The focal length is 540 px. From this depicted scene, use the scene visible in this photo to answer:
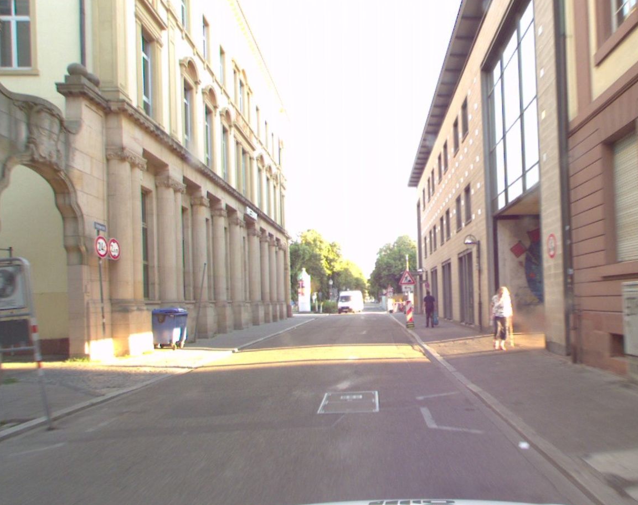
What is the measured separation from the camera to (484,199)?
62.6 feet

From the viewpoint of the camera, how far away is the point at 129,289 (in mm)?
16693

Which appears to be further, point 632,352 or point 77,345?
point 77,345

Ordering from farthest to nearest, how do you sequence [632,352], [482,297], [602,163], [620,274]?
1. [482,297]
2. [602,163]
3. [620,274]
4. [632,352]

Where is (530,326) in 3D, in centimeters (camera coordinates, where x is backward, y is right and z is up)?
(-1829, 768, -263)

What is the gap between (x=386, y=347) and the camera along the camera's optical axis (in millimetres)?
17214

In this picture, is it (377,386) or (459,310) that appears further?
(459,310)

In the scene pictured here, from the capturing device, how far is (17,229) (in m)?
16.9

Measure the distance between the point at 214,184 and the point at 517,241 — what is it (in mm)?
14169

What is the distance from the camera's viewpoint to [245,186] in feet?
112

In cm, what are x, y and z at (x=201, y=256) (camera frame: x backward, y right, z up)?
(-2406, -473, -25)

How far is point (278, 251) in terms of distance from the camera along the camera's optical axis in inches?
1722

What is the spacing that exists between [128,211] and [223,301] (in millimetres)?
10448

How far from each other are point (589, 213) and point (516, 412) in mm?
4849

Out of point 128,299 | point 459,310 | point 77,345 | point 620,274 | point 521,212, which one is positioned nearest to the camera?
point 620,274

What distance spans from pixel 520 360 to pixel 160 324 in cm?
1183

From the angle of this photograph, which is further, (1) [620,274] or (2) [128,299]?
(2) [128,299]

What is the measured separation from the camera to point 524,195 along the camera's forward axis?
1478 centimetres

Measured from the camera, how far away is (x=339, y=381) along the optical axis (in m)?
10.1

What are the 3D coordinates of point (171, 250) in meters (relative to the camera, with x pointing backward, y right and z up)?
(-20.42, -5.05, 0.00)

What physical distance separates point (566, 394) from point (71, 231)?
13.0 m

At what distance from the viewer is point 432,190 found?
35.2 m

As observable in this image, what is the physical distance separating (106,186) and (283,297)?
27.4m
